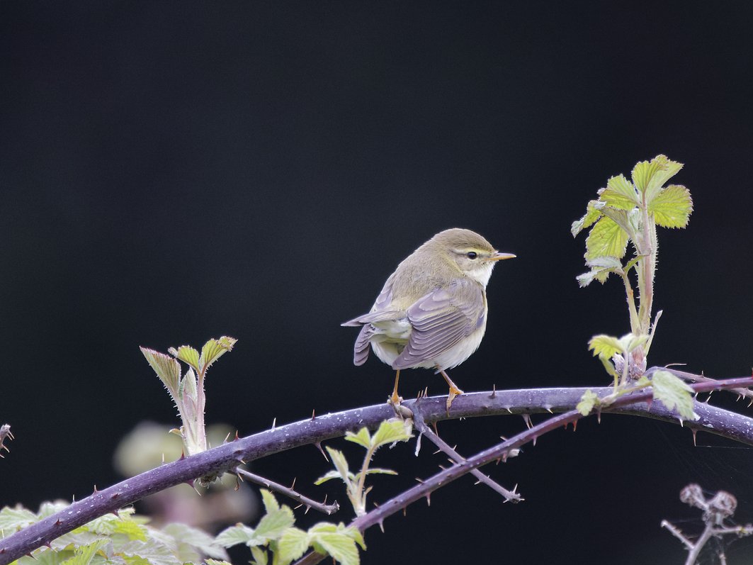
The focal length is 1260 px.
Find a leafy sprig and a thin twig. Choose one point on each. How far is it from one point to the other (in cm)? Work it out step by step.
Leafy sprig: at (188, 385), depth ≈ 57.5 cm
Thin twig: at (460, 459), depth ≈ 50.0 cm
Offset in the image plane ≈ 12.4 cm
Depth offset = 57.5 - 50.0 = 7.5 cm
Total distance = √(offset in the image plane² + depth offset²) = √(12.4² + 7.5²) = 14.5 cm
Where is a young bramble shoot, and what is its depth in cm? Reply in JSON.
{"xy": [612, 245], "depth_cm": 62.9}
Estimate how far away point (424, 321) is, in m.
0.85
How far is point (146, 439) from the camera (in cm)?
67.7
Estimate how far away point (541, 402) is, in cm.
54.9
